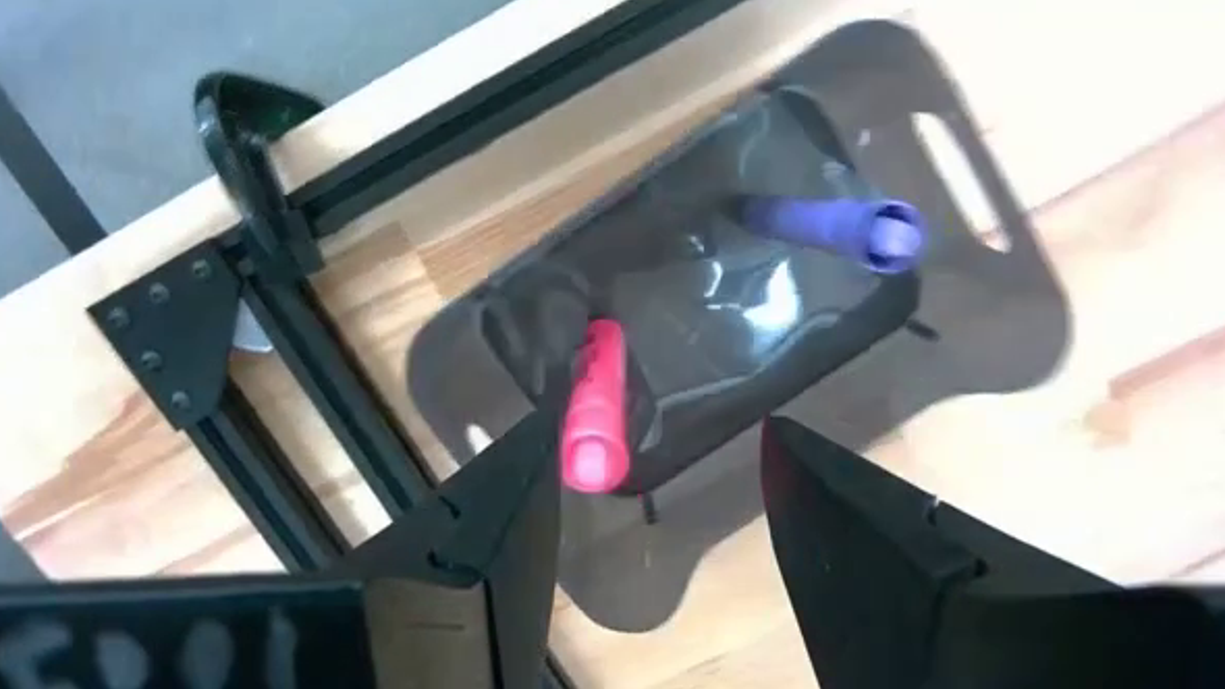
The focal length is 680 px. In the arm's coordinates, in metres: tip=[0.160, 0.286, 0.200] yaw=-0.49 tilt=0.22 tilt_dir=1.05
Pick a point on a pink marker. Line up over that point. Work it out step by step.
Pink marker: pixel (596, 457)
Going straight down, the gripper lands at: (631, 314)
Offset right in the image ~ -0.013 m
Offset up in the image ~ -0.026 m
Image right, in the arm's axes = (cos(yaw), sin(yaw)) = (cos(-0.49), sin(-0.49)) = (0.882, -0.471)
Image up, in the arm's axes = (-sin(yaw), cos(yaw)) = (0.471, 0.882)
Move = offset right * image right + offset up * image up = -0.013 * (0.882, -0.471) + (-0.026) * (0.471, 0.882) = (-0.024, -0.017) m
New position = tip + move = (0.160, 0.286) + (-0.024, -0.017) = (0.136, 0.269) m
Length of the move = sqrt((-0.024)**2 + (-0.017)**2) = 0.029 m
Already lined up (within 0.02 m)? 0.029 >= 0.02, so no
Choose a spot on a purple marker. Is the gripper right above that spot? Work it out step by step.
Purple marker: pixel (868, 229)
Going straight down, the gripper lands at: (631, 314)
Offset right in the image ~ 0.057 m
Offset up in the image ~ 0.035 m
Image right, in the arm's axes = (cos(yaw), sin(yaw)) = (cos(-0.49), sin(-0.49)) = (0.882, -0.471)
Image up, in the arm's axes = (-sin(yaw), cos(yaw)) = (0.471, 0.882)
Move = offset right * image right + offset up * image up = 0.057 * (0.882, -0.471) + 0.035 * (0.471, 0.882) = (0.067, 0.004) m
New position = tip + move = (0.160, 0.286) + (0.067, 0.004) = (0.227, 0.290) m
Length of the move = sqrt(0.067**2 + 0.004**2) = 0.067 m
Lined up (within 0.02 m)? 0.067 >= 0.02, so no
